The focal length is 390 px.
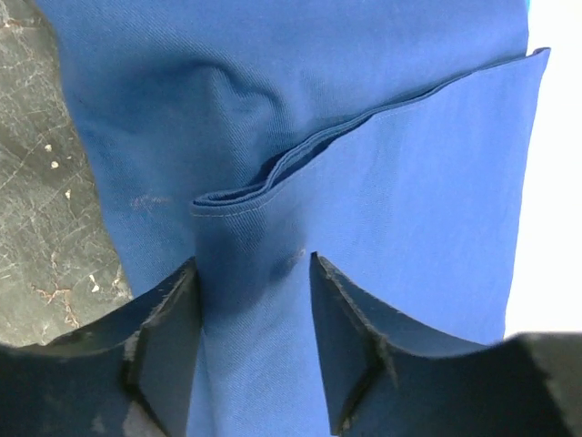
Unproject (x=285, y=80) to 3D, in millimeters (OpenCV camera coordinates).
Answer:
(-2, -45, 129)

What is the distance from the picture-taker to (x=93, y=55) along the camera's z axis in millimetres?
109

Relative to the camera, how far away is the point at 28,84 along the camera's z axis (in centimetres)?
14.1

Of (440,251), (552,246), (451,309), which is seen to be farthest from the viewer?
(552,246)

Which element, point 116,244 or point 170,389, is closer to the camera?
point 170,389

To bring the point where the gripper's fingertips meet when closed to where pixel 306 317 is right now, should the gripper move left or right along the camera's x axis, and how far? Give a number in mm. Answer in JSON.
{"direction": "right", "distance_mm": 19}

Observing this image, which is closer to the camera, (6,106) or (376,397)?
(376,397)

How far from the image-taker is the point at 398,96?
0.191 metres

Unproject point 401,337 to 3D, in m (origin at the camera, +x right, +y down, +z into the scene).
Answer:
(0.020, 0.022, 0.075)

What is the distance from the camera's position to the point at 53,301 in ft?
0.545

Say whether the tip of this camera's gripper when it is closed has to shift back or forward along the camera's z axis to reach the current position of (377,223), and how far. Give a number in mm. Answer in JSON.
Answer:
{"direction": "forward", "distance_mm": 60}

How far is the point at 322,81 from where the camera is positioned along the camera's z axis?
0.470ft

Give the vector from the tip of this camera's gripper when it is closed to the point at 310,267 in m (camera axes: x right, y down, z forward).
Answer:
(0.021, 0.002, 0.007)

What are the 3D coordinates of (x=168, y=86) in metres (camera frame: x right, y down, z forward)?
(-0.038, -0.041, 0.120)

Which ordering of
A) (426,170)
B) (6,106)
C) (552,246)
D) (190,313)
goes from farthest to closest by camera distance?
(552,246) → (426,170) → (6,106) → (190,313)

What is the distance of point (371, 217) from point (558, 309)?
0.416 metres

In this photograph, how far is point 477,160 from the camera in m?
0.268

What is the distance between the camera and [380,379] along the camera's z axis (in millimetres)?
65

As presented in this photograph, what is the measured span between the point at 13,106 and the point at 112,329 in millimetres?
113

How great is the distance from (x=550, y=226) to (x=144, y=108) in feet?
1.554

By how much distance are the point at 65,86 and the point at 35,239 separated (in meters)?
0.064

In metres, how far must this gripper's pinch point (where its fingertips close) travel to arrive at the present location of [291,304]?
0.023

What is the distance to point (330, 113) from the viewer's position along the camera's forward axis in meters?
0.157

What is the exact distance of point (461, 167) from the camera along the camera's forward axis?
255 millimetres

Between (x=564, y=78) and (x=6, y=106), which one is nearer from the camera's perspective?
(x=6, y=106)

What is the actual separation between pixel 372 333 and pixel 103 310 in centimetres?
15.3

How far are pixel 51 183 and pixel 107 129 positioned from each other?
3.5cm
